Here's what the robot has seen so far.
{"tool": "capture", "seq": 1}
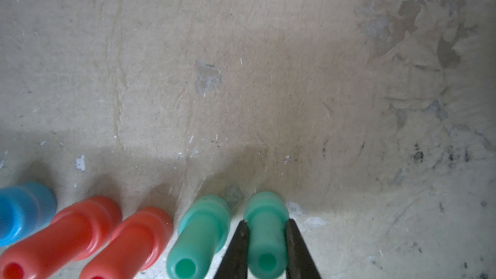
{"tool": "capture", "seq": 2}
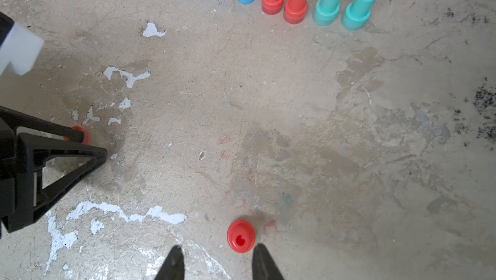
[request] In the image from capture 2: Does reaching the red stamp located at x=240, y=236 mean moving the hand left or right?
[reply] Right
